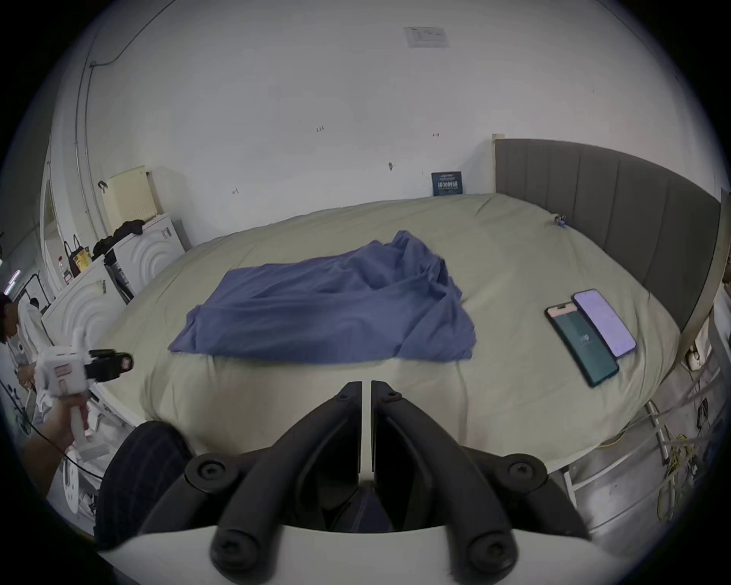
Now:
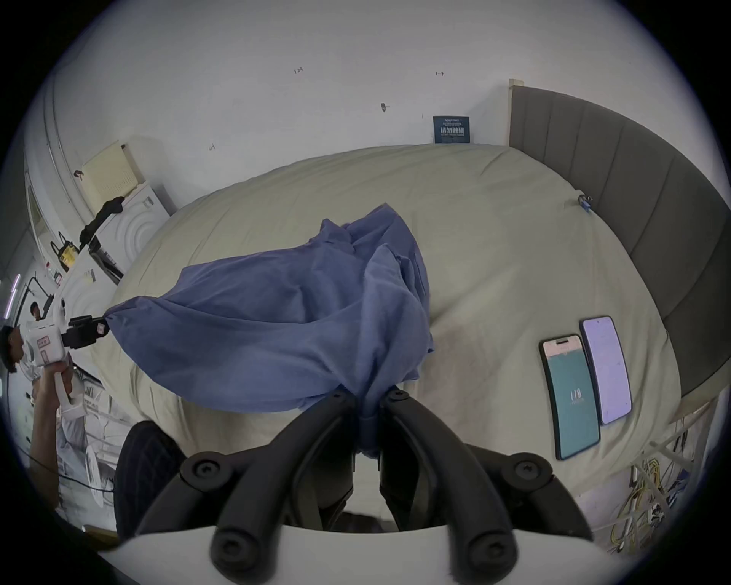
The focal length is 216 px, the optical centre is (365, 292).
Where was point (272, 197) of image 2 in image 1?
[300, 236]
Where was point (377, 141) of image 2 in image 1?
[385, 196]
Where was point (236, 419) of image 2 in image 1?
[288, 400]
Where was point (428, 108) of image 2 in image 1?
[426, 166]
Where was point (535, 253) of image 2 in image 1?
[526, 259]
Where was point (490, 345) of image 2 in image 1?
[507, 316]
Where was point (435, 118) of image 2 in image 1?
[433, 174]
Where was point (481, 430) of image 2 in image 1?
[519, 372]
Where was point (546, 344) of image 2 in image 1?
[550, 310]
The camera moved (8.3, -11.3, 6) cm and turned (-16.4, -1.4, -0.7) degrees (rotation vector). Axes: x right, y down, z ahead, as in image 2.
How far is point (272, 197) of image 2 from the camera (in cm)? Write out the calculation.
Same point in image 1: (300, 236)
Lens distortion: too large to triangulate
Depth ≈ 63.5 cm
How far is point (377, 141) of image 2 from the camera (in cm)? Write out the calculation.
Same point in image 1: (385, 196)
Lens distortion: too large to triangulate
Depth ≈ 86.8 cm
